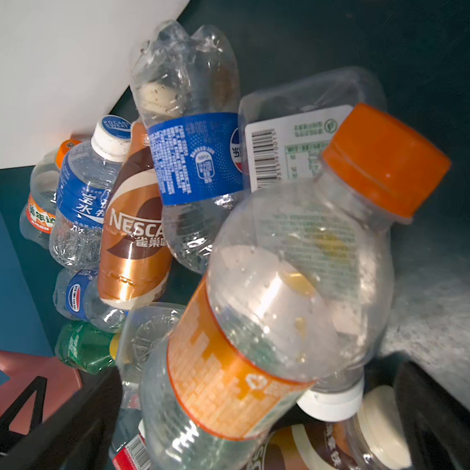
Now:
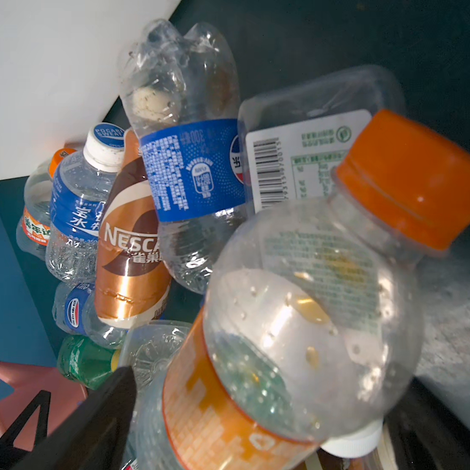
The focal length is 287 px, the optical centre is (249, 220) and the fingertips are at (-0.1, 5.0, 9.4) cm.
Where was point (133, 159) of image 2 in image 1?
[139, 149]
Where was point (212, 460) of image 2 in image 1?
[212, 403]
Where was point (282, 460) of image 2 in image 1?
[273, 399]
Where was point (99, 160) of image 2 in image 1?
[106, 150]
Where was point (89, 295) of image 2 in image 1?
[90, 281]
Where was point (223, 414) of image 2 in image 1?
[224, 359]
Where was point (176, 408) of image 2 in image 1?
[180, 361]
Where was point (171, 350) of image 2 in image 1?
[167, 330]
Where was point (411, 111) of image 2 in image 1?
[391, 109]
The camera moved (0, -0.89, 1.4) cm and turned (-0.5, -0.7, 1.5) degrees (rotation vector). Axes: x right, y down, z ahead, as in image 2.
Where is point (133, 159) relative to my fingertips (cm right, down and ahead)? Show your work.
Same point in image 1: (139, 149)
Lens distortion: small
Corrected for the turn = (139, 149) rotated by (0.5, 0.7, -1.5) degrees = (141, 150)
Parallax in y = 150 - 159 = -9 px, too small to triangulate
Estimated depth ~ 19.0 cm
Right of the camera ~ -7.7 cm
Down from the camera ~ -3.8 cm
From the fingertips = (right, down, depth) - fingertips = (-7.7, -3.8, 19.0) - (-0.1, 5.0, 9.4) = (-7.6, -8.8, 9.6) cm
Between the fingers? no
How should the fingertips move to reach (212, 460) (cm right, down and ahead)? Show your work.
Same point in image 1: (212, 403)
Lens distortion: small
Corrected for the turn = (212, 403) rotated by (0.5, 0.7, -1.5) degrees = (220, 400)
Parallax in y = 400 - 460 = -60 px
Pixels from centre = 400 - 220 = 180 px
Depth = (focal length * move down - pixels from centre * move ahead) / parallax = (287 * (-0.89) - 180 * 1.4) / (-60) = (-255.43 - 252) / (-60) = -507.43 / (-60) = 8.5 cm
Right of the camera ~ -1.1 cm
Down from the camera ~ 6.7 cm
From the fingertips = (right, down, depth) - fingertips = (-1.1, 6.7, 8.5) - (-0.1, 5.0, 9.4) = (-1.0, 1.7, -0.9) cm
Between the fingers? yes
